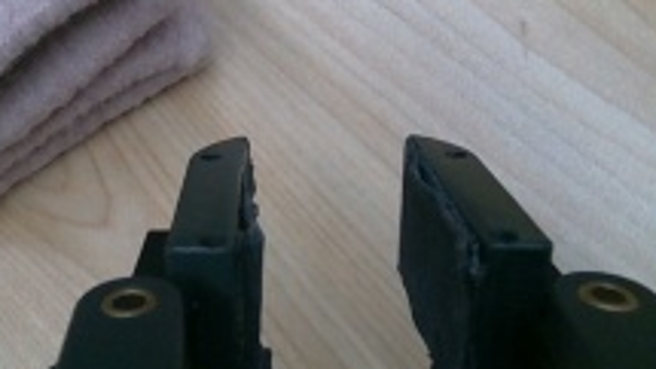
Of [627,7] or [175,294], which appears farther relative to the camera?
[627,7]

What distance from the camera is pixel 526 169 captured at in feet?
0.508

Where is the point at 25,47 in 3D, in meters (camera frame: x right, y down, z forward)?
(-0.057, -0.026, 0.120)

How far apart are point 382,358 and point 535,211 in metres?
0.047

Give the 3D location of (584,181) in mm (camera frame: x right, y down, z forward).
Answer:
(57, -1, 154)

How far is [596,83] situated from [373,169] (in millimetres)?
56

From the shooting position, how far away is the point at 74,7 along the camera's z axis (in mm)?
120

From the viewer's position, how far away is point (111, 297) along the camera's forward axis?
0.223 ft

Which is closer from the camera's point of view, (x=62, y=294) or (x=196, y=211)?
(x=196, y=211)

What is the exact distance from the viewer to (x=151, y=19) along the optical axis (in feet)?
0.438

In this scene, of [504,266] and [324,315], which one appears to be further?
[324,315]

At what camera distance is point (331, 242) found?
15.1 cm

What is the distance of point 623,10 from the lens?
0.536 feet

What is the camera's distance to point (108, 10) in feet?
0.423

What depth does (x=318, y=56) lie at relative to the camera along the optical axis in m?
0.160

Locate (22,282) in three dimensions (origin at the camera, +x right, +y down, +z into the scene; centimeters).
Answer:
(-7.0, 2.2, 14.8)

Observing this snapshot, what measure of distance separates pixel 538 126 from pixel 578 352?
0.099 metres

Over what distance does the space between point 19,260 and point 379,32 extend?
0.332ft

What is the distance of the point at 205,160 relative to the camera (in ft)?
0.305

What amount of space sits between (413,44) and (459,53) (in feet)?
0.036
